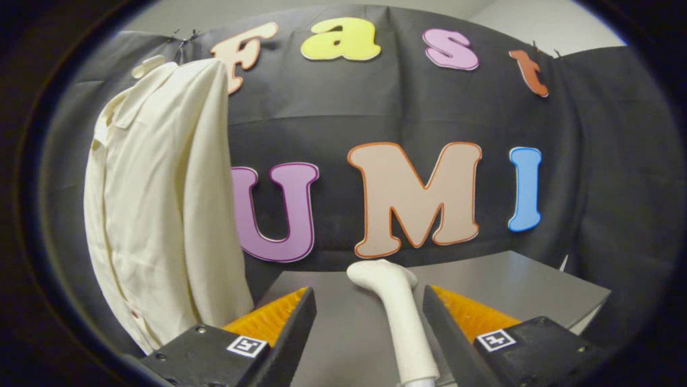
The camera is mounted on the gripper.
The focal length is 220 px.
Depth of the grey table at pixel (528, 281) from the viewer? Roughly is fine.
24 cm

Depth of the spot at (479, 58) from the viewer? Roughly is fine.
48 cm

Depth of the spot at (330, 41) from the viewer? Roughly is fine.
49 cm

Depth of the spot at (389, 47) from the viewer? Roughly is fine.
49 cm

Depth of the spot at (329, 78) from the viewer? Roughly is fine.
50 cm

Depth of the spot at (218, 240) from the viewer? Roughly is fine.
20 cm

